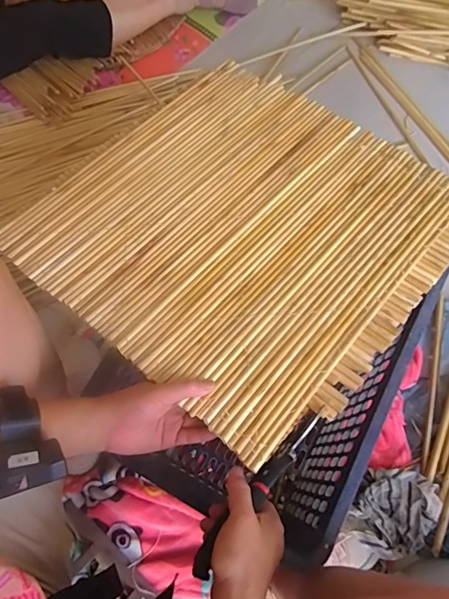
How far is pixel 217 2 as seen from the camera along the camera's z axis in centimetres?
111.9

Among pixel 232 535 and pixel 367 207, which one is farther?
pixel 367 207

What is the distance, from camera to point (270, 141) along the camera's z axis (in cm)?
65.4

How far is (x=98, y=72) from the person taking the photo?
42.50 inches

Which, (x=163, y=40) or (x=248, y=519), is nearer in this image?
(x=248, y=519)

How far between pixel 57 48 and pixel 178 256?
788 millimetres

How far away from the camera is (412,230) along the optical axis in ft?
1.929

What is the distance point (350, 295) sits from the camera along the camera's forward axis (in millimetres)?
531

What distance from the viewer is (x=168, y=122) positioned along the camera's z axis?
65.8 cm

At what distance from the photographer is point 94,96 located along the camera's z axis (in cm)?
105.8

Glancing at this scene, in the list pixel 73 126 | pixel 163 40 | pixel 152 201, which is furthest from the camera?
pixel 163 40

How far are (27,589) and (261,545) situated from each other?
0.189m

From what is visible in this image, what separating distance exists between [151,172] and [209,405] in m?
0.343

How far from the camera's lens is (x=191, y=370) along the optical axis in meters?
0.468

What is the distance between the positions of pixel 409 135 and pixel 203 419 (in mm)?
912

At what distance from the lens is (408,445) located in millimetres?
777

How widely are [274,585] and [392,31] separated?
1229mm

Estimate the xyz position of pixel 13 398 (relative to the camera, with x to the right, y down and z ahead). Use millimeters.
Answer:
(-199, 93, 393)

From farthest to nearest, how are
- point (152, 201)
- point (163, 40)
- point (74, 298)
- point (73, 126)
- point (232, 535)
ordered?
point (163, 40) > point (73, 126) > point (152, 201) > point (74, 298) > point (232, 535)

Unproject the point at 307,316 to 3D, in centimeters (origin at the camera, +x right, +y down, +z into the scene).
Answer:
(9.5, 2.1, 51.3)

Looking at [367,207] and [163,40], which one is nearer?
[367,207]

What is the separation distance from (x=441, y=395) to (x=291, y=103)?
0.575 metres

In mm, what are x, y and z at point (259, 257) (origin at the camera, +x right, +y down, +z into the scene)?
(43, -51, 552)
